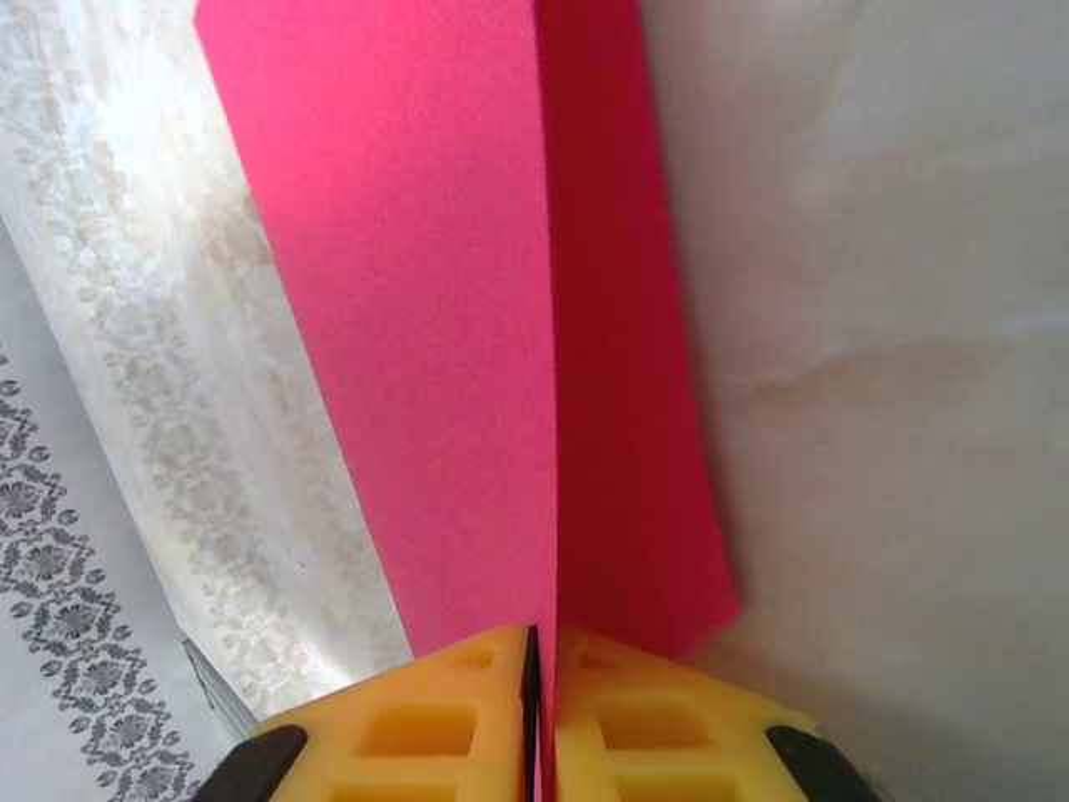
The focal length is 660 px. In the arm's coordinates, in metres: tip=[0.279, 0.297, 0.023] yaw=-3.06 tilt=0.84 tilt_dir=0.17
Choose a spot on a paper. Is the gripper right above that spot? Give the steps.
Paper: pixel (435, 335)
Where the gripper would land: (602, 609)
Offset right in the picture ≈ -0.033 m
Offset up in the picture ≈ 0.036 m
Picture right, in the arm's axes = (cos(yaw), sin(yaw)) = (cos(-3.06), sin(-3.06)) = (-0.997, -0.082)
Picture up, in the arm's axes = (-sin(yaw), cos(yaw)) = (0.082, -0.997)
Move = offset right · picture right + offset up · picture up = -0.033 · (-0.997, -0.082) + 0.036 · (0.082, -0.997) = (0.036, -0.033) m
Goal = tip + move = (0.279, 0.297) + (0.036, -0.033) = (0.315, 0.264) m
Distance to move = √(0.036² + (-0.033)²) = 0.049 m
Lined up (within 0.02 m)? 0.049 ≥ 0.02, so no
